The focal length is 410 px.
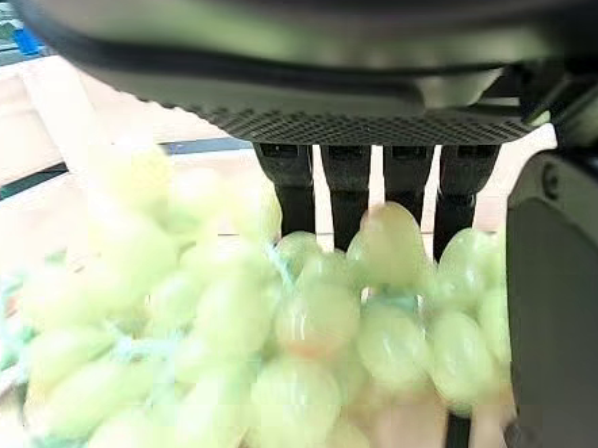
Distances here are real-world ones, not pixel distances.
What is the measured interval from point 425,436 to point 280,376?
0.197 ft

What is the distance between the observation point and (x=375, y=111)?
0.064m

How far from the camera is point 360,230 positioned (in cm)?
12.8

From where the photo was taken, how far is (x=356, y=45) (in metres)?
0.051

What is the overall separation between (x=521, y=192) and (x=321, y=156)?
2.51 inches

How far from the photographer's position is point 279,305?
109mm

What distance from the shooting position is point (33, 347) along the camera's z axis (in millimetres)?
137

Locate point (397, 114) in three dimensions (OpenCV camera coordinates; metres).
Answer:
(0.016, -0.017, 0.065)

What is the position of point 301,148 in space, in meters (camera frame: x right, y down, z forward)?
(0.001, -0.020, 0.114)

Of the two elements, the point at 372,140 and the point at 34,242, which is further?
the point at 34,242

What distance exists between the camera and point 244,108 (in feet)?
0.238

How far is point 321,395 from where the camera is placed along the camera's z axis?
0.318ft

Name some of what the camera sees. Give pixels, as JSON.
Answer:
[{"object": "green grapes", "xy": [280, 348]}]

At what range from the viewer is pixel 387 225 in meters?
0.119

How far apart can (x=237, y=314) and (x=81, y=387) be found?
46mm

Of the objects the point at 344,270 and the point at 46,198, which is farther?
the point at 46,198

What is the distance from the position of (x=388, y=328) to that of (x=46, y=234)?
0.887ft

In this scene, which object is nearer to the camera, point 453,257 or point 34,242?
point 453,257
